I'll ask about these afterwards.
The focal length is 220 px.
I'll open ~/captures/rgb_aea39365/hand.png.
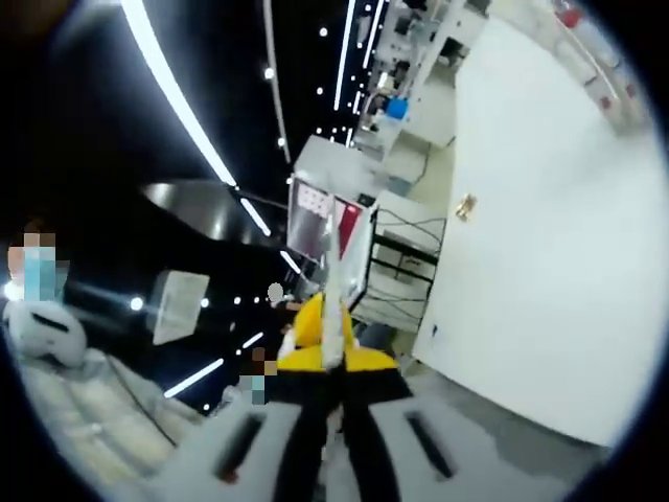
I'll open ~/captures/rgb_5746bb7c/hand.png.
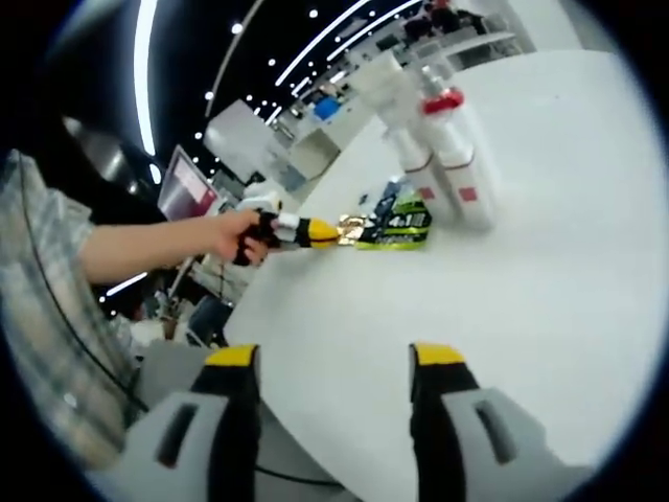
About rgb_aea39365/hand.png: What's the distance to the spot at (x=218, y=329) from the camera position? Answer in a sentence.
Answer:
It's about 380.5 centimetres away.
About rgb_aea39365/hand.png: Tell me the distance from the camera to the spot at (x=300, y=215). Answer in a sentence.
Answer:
It's about 69.3 centimetres away.
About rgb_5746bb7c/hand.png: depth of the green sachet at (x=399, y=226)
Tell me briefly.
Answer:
Approximately 27.4 centimetres.
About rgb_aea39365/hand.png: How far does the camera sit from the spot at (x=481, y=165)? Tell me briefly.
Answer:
38.4 centimetres, roughly.
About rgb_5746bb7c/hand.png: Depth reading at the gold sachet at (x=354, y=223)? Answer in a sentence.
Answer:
It's roughly 36.3 centimetres from the lens.
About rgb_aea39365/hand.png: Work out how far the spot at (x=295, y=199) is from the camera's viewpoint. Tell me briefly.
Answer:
Around 65.0 centimetres.
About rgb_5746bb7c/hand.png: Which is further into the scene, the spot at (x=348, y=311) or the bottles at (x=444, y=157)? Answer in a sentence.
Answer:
It's the spot at (x=348, y=311).
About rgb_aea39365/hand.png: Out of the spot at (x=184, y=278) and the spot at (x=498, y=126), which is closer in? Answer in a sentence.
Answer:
The spot at (x=498, y=126) is in front.
